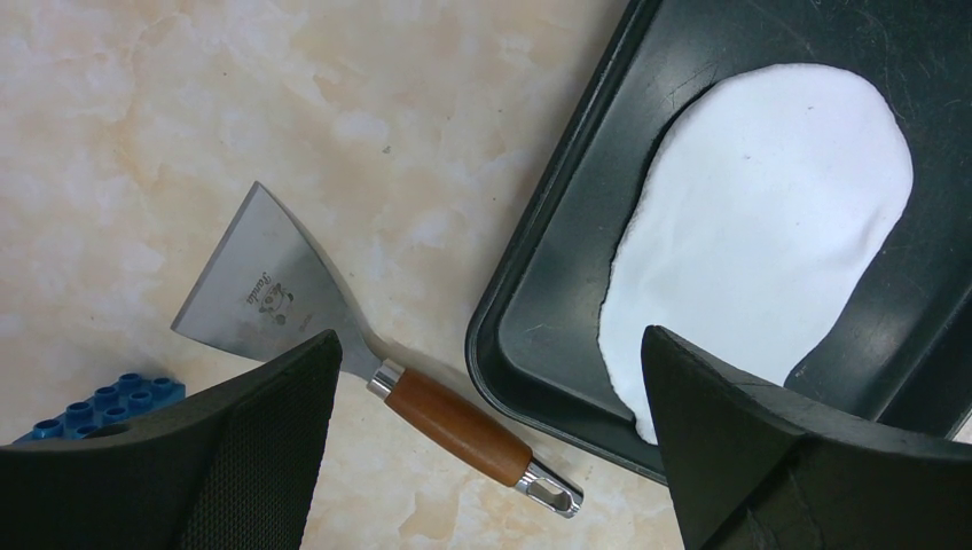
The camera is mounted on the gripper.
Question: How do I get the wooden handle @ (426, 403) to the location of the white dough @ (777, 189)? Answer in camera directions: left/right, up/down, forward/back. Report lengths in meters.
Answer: 0.166 right / 0.103 up / 0.007 back

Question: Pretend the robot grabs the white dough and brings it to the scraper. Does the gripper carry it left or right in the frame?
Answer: left

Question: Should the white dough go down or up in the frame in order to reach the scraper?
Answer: down

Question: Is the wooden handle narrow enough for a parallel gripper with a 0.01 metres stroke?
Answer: no

